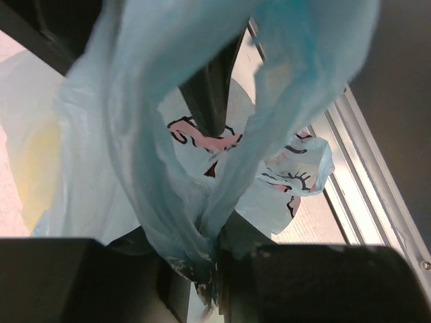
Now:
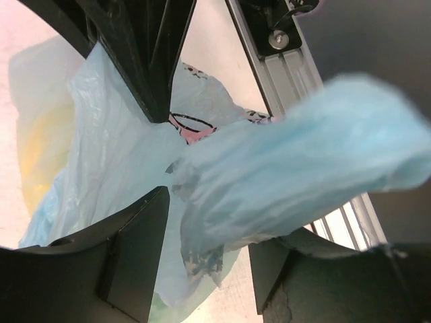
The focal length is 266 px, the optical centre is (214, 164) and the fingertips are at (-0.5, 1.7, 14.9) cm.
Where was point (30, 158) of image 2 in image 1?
[28, 182]
